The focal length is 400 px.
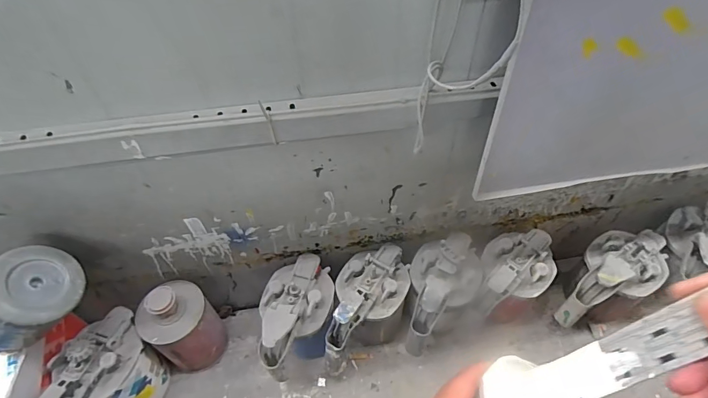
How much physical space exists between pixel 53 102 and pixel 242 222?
0.854 ft

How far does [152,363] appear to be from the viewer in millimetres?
620

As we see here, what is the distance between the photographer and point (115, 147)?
1.317 feet

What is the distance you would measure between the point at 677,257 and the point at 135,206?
84.5 centimetres

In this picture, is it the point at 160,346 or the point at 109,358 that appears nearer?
the point at 109,358

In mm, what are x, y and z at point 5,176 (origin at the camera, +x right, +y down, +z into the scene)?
(-349, -23, 398)

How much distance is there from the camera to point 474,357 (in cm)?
70.4

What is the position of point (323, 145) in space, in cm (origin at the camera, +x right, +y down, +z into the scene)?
(-3.8, -6.6, 49.2)

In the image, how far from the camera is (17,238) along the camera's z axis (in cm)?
52.9

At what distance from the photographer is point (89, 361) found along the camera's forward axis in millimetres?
541

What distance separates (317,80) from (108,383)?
19.66 inches

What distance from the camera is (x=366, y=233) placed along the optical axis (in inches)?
25.20

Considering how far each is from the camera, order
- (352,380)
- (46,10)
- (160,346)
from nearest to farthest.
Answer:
1. (46,10)
2. (160,346)
3. (352,380)

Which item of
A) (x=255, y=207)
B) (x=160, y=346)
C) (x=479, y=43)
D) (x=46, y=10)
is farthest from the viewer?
(x=160, y=346)

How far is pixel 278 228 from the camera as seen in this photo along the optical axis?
23.51 inches

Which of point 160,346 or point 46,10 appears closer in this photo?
point 46,10

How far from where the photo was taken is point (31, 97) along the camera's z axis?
379mm

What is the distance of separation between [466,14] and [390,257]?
379 millimetres

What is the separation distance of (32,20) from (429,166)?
0.444 m

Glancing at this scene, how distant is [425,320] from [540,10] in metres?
0.444

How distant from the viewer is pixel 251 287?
2.358 feet

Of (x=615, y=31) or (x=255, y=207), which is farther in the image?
(x=255, y=207)

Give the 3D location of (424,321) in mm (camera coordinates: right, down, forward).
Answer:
(108, 187, 608)
